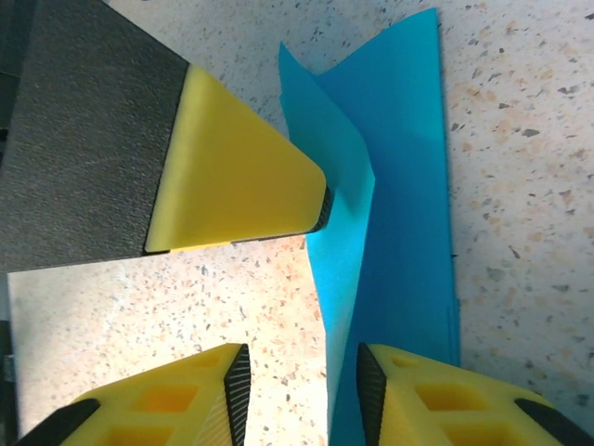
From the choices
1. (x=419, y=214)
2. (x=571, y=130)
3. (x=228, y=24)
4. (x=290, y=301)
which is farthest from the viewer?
(x=228, y=24)

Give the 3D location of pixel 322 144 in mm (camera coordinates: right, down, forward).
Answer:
(9, -32, 140)

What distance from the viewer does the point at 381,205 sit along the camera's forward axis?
0.400 feet

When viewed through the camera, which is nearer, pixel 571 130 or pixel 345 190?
pixel 571 130

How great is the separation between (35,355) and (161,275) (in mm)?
248

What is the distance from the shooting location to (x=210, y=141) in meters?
0.067

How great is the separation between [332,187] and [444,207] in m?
0.040

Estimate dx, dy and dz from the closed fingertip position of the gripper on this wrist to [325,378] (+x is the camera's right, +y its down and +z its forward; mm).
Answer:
(8, 17, 31)

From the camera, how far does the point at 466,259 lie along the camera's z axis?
101 mm

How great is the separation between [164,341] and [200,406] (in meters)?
0.153

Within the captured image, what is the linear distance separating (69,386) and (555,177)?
338 mm

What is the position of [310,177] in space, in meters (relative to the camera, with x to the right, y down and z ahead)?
(0.003, -0.011, 0.082)

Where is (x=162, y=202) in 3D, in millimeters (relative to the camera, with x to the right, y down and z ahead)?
(-24, -4, 66)

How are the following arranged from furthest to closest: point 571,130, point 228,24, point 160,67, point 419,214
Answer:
point 228,24
point 419,214
point 571,130
point 160,67

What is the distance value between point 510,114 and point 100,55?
10.2cm

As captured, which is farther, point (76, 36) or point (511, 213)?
point (511, 213)

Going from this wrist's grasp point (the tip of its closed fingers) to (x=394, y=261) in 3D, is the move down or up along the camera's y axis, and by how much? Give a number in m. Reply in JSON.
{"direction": "up", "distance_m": 0.024}

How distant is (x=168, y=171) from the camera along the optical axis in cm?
6.5

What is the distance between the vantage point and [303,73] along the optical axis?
0.533 feet

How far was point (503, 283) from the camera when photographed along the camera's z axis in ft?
0.307

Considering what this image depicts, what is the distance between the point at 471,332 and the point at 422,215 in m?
0.036

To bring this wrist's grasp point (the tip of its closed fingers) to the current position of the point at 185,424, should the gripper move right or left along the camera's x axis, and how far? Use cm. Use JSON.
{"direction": "left", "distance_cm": 1.9}

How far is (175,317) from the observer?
197 mm

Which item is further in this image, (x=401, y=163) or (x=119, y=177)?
(x=401, y=163)

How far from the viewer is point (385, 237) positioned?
0.119 metres

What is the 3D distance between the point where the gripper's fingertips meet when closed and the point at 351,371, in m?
0.030

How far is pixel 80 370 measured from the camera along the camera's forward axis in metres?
0.272
